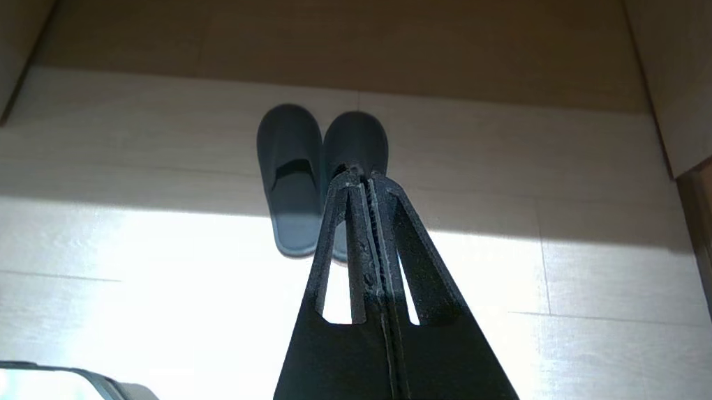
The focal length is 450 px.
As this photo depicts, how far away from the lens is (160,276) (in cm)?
66.4

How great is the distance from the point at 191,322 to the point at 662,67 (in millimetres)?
932

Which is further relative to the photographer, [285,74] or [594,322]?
[285,74]

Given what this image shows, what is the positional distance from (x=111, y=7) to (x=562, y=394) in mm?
1045

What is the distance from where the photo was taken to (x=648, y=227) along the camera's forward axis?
2.529 feet

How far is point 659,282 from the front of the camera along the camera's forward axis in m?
0.733

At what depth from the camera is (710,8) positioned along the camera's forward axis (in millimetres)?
754

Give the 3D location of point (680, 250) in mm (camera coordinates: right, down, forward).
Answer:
(529, 83, 760)

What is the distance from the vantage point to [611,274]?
0.732 m

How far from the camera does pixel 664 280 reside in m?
0.735

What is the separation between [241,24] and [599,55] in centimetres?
71.5

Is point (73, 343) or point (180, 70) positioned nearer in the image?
point (73, 343)

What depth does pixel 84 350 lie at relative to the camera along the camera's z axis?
0.610 m

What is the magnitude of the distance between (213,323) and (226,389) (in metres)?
0.093

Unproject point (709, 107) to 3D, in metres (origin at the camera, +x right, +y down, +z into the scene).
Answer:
(0.564, -0.148, 0.745)

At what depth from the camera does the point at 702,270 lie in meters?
0.743

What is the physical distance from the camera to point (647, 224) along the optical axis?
773 millimetres

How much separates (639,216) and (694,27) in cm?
33.2

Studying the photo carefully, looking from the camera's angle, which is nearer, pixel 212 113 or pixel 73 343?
pixel 73 343

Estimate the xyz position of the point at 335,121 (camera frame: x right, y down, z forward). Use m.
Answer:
(-0.038, -0.138, 0.789)

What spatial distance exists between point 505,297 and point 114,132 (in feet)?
2.309
